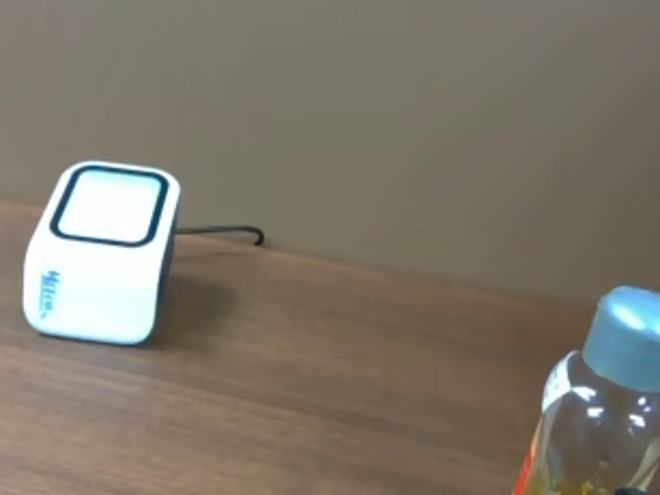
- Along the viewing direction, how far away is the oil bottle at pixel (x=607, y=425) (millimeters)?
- Approximately 235 millimeters.
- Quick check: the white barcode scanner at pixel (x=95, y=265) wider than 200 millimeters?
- no
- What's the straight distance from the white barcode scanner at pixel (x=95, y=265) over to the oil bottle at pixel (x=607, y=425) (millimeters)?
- Best guess: 318 millimeters.
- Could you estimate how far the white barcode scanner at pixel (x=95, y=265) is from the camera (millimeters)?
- Roughly 453 millimeters.
